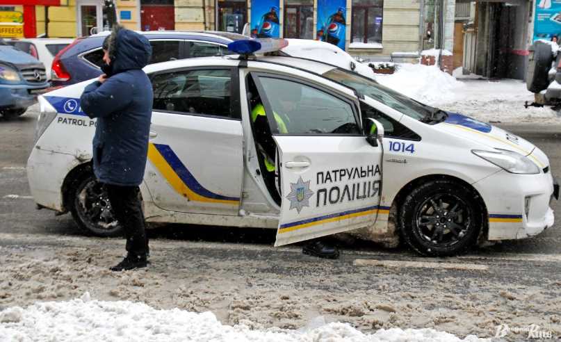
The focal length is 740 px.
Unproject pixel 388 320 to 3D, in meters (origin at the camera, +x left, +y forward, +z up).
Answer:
(-0.65, 4.46, -0.90)

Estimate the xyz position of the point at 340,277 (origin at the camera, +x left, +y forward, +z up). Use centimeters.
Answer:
(-44, 537, -77)

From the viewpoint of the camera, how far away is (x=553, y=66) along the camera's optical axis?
1253 centimetres

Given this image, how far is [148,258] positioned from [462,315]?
7.94 feet

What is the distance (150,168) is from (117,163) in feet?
2.74

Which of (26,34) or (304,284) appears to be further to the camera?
(26,34)

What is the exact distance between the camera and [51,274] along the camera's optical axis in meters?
5.18

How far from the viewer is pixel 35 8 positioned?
24.7 metres

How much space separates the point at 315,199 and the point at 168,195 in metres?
1.30

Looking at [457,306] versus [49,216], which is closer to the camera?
[457,306]

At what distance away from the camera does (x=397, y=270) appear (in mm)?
5535

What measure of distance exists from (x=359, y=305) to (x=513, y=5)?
23910mm

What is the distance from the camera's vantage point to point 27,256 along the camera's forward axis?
5.74 m

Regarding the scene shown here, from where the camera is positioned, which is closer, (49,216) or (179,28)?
(49,216)

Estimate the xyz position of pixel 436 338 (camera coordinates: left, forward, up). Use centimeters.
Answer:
(-86, 410, -93)

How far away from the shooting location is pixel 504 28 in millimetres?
27438

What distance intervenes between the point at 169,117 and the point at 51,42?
1370 centimetres

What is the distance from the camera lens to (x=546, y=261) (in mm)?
5801

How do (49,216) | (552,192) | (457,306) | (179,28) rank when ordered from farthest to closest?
(179,28) > (49,216) > (552,192) > (457,306)

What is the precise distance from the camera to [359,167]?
5629mm

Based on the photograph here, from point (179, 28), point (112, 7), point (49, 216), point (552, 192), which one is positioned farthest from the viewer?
point (179, 28)

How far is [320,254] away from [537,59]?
8283 mm

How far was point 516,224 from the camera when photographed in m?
5.68
